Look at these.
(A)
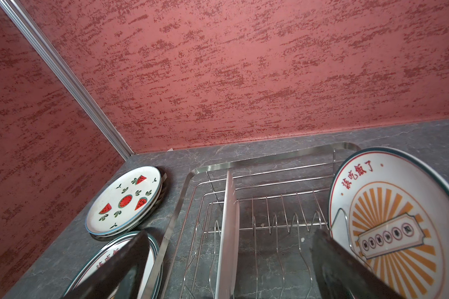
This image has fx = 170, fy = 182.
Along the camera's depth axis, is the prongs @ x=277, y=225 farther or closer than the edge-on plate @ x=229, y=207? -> farther
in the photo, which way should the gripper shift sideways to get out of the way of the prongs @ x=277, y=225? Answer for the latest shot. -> left
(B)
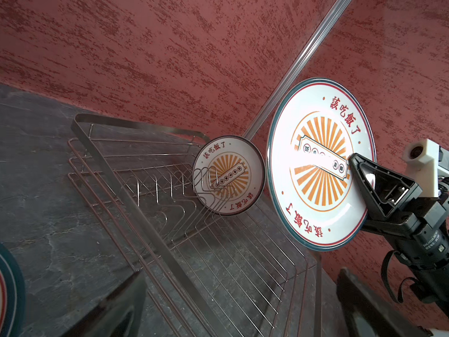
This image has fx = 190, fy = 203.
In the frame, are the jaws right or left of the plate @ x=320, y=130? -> left
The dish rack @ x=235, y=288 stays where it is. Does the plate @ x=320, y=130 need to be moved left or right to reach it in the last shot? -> left
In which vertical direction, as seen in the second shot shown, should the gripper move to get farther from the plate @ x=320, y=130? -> down
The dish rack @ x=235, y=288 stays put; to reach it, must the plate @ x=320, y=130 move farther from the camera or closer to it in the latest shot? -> farther
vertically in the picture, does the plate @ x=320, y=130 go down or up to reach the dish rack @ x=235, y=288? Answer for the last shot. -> down
